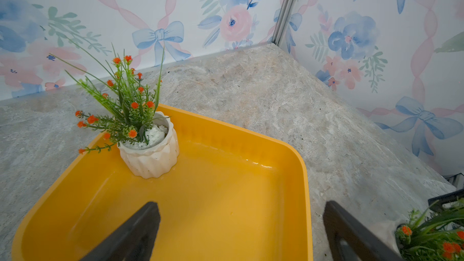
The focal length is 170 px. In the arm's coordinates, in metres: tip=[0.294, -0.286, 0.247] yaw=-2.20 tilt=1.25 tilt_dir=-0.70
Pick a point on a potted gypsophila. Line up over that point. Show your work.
Potted gypsophila: at (146, 159)
Going straight down, the gripper lands at: (215, 258)
Error right in the picture ≈ -0.123 m
Error up in the picture ≈ 0.108 m
Picture right, in the arm's axes = (cos(yaw), sin(yaw)) = (cos(-2.20), sin(-2.20)) = (-0.589, -0.808)
Picture up, in the arm's axes = (-sin(yaw), cos(yaw)) = (0.808, -0.589)
Move = error right × picture right + error up × picture up = -0.123 × (-0.589, -0.808) + 0.108 × (0.808, -0.589) = (0.160, 0.036) m
Target = tip + move = (0.294, -0.286) + (0.160, 0.036) = (0.454, -0.250) m
Length of the move = √(0.160² + 0.036²) = 0.164 m
Lined up already (within 0.02 m)? 0.164 ≥ 0.02, so no
